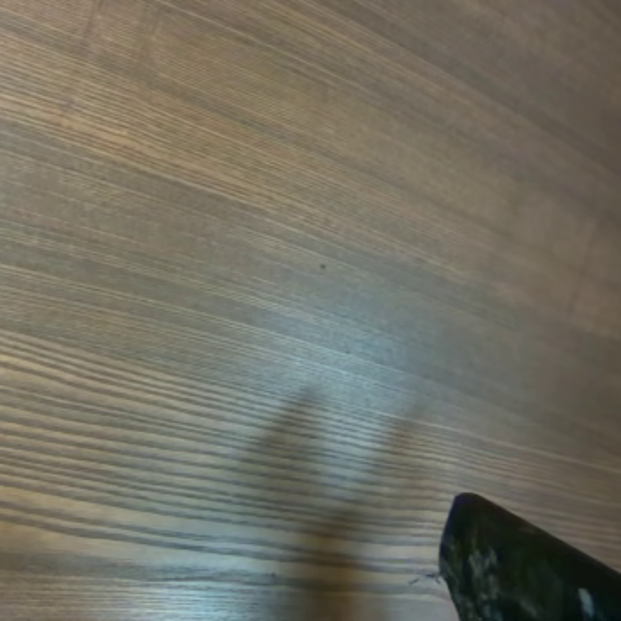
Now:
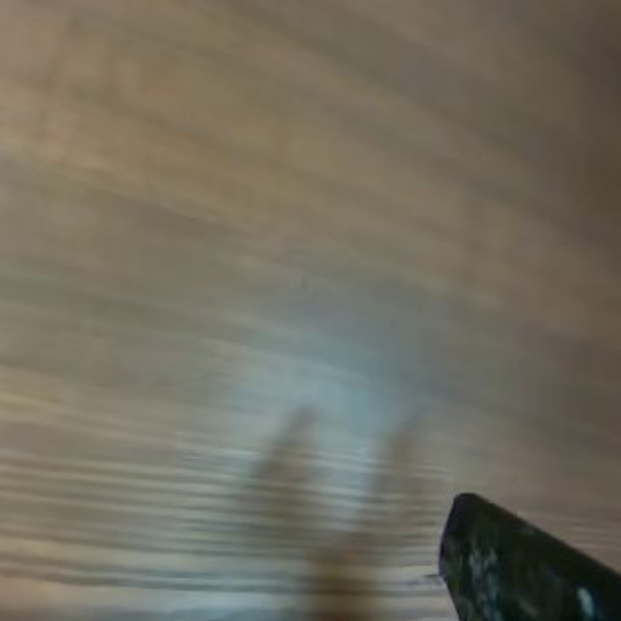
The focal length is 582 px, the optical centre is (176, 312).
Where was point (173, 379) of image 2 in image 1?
[182, 354]
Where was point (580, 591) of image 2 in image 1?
on the gripper
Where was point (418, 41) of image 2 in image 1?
[475, 15]
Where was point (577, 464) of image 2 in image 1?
[582, 462]
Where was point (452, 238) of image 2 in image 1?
[484, 228]
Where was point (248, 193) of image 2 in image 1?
[275, 173]
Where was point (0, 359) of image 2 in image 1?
[16, 325]
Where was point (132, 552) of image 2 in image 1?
[130, 511]
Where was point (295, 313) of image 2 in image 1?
[310, 296]
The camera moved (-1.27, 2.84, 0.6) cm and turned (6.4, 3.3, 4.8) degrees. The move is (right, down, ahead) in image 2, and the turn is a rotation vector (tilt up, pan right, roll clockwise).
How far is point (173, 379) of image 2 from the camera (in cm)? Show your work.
Match in image 1: (182, 354)
Lens distortion: small
Corrected for the turn = (182, 354) rotated by (-6.4, -3.3, -4.8) degrees = (155, 421)
Disparity in y = 421 - 379 = 42 px
Pixels from centre = 421 - 312 = 109 px
Depth = (focal length * move down - pixels from centre * move ahead) / disparity = (582 * 2.84 - 109 * 0.6) / 42 = (1652.88 - 65.4) / 42 = 1587.48 / 42 = 37.8 cm
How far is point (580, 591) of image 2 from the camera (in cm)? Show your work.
Match in image 1: it moves with the camera, so can't triangulate
Depth: about 6.5 cm
